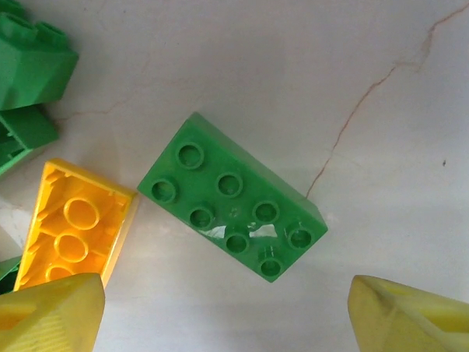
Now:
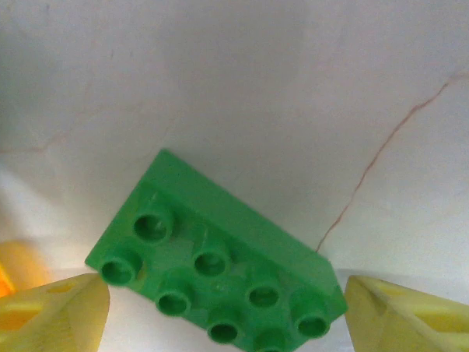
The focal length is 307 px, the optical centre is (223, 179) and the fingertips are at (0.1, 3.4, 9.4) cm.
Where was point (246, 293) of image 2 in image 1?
[253, 210]
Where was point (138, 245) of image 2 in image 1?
[178, 172]
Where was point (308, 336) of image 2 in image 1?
[299, 248]
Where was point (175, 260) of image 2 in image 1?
[202, 187]
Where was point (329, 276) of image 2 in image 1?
[316, 213]
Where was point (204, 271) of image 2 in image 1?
[223, 191]
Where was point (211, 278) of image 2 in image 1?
[228, 198]
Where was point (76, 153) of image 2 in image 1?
[132, 115]
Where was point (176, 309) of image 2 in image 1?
[202, 225]
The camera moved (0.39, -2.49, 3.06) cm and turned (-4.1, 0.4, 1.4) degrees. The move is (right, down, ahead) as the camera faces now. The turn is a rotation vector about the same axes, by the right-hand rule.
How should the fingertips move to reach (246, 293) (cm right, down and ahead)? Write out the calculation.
In image 1: (253, 210)
Lens distortion: small
Corrected for the turn = (253, 210) rotated by (4.1, -0.4, -1.4) degrees = (251, 187)
Parallax in y = 187 - 293 = -106 px
Pixels from centre = 187 - 179 = 8 px
Depth = (focal length × move down - pixels from centre × move ahead) / parallax = (307 × (-2.49) - 8 × 3.06) / (-106) = (-764.43 - 24.48) / (-106) = -788.91 / (-106) = 7.4 cm
Right of the camera = (x - centre x) × depth / focal length = (246 - 223) × 7.4 / 307 = 0.6 cm
Down from the camera = (y - centre y) × depth / focal length = (293 - 179) × 7.4 / 307 = 2.7 cm
Offset = (right, down, depth) - fingertips = (0.6, 2.7, 7.4) - (0.1, 3.4, 9.4) = (0.5, -0.7, -2.0) cm
Is that point where the fingertips would close? maybe
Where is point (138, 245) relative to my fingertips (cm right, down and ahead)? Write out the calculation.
In image 1: (178, 172)
Lens distortion: small
Corrected for the turn = (178, 172) rotated by (4.1, -0.4, -1.4) degrees = (175, 151)
Parallax in y = 151 - 245 = -94 px
Pixels from centre = 151 - 179 = -28 px
Depth = (focal length × move down - pixels from centre × move ahead) / parallax = (307 × (-2.49) - (-28) × 3.06) / (-94) = (-764.43 - (-85.68)) / (-94) = -678.75 / (-94) = 7.2 cm
Right of the camera = (x - centre x) × depth / focal length = (138 - 223) × 7.2 / 307 = -2.0 cm
Down from the camera = (y - centre y) × depth / focal length = (245 - 179) × 7.2 / 307 = 1.5 cm
Offset = (right, down, depth) - fingertips = (-2.0, 1.5, 7.2) - (0.1, 3.4, 9.4) = (-2.1, -1.9, -2.2) cm
Is that point where the fingertips would close? no
